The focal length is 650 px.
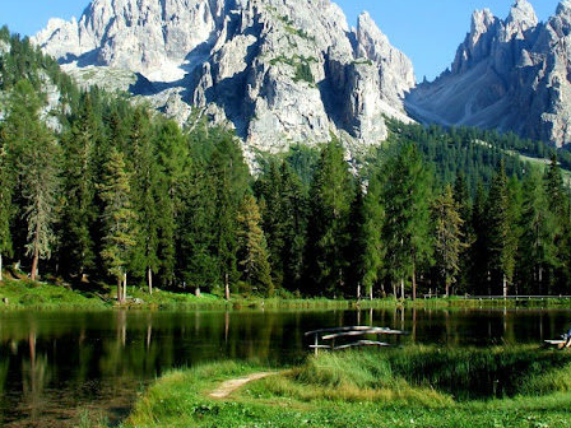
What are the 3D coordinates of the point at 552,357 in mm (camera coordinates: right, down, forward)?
(9700, 5216, 23338)

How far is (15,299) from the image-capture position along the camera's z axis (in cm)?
6689

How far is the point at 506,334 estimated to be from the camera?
43.3 metres

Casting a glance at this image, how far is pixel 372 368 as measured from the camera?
25756 millimetres

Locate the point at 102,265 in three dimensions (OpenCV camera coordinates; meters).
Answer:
(-20.18, 5.67, 74.52)

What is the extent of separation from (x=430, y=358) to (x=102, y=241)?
55.1m

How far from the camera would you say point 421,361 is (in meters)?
25.7

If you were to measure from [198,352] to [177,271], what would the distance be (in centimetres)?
4682

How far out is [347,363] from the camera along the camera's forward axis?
25.6 m

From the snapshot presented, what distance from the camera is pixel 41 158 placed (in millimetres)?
78501

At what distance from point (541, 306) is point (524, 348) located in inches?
2103

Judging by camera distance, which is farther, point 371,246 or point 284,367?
point 371,246

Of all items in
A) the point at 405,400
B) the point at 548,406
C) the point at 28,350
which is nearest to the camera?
the point at 548,406

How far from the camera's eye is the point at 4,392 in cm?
2411

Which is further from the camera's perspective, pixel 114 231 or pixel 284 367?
pixel 114 231

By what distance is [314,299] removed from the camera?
80.2 m

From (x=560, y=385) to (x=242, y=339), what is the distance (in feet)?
79.6

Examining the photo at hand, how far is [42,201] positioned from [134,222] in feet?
35.6

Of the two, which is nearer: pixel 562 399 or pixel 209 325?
pixel 562 399

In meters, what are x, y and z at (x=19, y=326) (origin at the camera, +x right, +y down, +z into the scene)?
(-18.19, 7.71, 46.83)

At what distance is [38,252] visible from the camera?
255ft

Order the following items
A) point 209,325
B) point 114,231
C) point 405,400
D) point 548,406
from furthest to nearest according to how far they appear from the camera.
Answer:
point 114,231, point 209,325, point 405,400, point 548,406

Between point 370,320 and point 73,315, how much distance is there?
26135 mm
